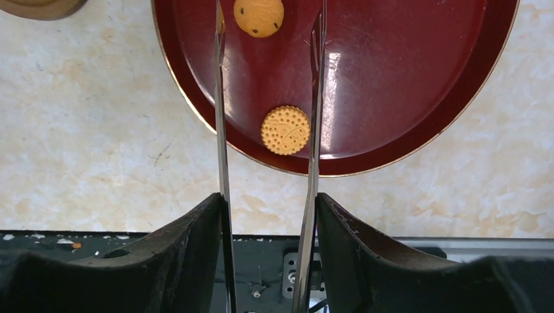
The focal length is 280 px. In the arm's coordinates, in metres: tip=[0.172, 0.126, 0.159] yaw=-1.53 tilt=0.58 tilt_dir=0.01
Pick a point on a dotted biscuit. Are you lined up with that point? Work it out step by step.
Dotted biscuit: at (285, 125)
Where the gripper would land: (268, 140)
Gap right in the image ~ 0.017 m
Gap up in the image ~ 0.014 m
Image right, in the arm's axes = (cos(yaw), sin(yaw)) = (cos(-1.53), sin(-1.53)) = (0.041, -0.999)
Image up, in the arm's axes = (-sin(yaw), cos(yaw)) = (0.999, 0.041)
Move = gap right * image right + gap up * image up = 0.017 * (0.041, -0.999) + 0.014 * (0.999, 0.041) = (0.015, -0.016) m
New position = tip + move = (0.172, 0.126) + (0.015, -0.016) = (0.187, 0.110) m
Length of the move = sqrt(0.015**2 + (-0.016)**2) = 0.022 m
Lined up (within 0.02 m)? 0.022 >= 0.02, so no
